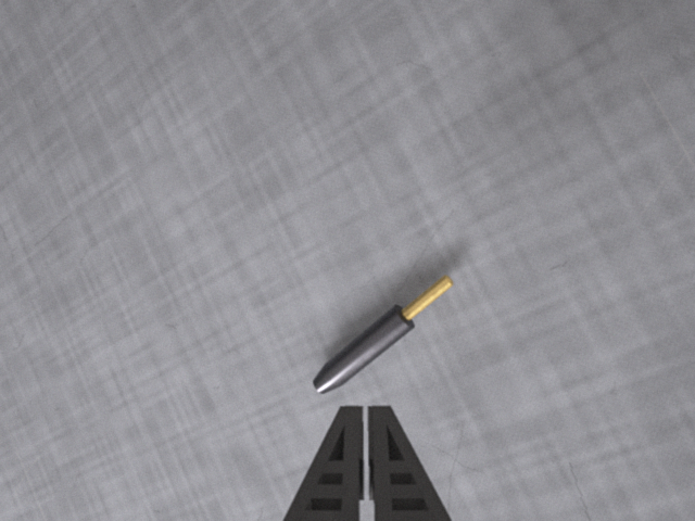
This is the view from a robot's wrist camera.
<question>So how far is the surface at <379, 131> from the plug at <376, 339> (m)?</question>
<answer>0.063</answer>
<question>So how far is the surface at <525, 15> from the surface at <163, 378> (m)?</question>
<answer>0.171</answer>
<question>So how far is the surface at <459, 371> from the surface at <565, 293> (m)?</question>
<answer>0.038</answer>
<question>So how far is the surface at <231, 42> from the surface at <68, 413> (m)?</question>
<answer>0.161</answer>
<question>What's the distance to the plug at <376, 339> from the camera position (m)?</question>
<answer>0.157</answer>
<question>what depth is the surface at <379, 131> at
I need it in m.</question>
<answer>0.162</answer>
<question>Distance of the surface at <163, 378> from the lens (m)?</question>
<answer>0.198</answer>
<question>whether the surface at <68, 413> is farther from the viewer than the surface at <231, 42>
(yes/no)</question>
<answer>Yes.</answer>
